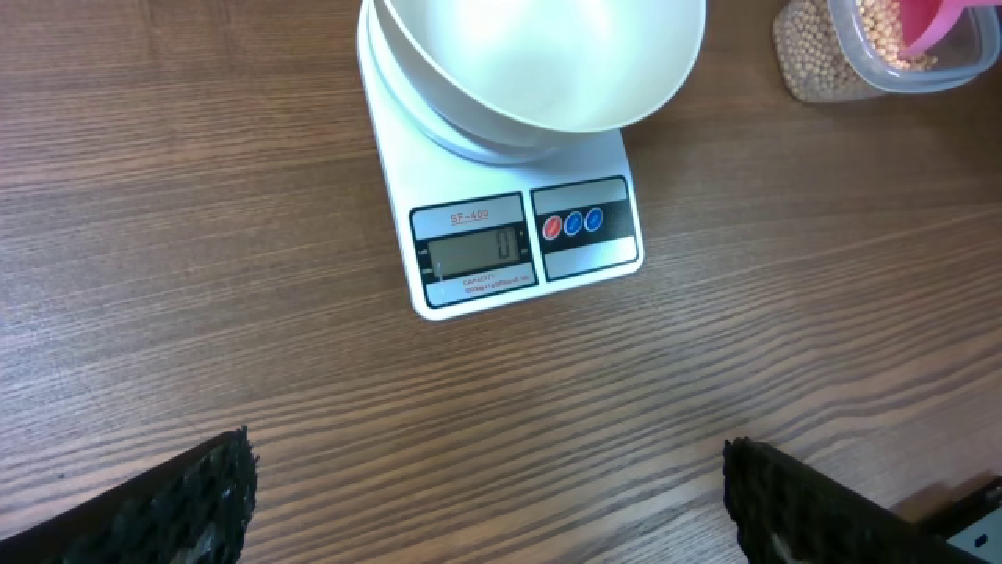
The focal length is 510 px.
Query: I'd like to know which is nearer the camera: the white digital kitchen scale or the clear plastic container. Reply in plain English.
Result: I'd say the white digital kitchen scale.
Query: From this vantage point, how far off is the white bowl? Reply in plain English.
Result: It's 0.286 m away.
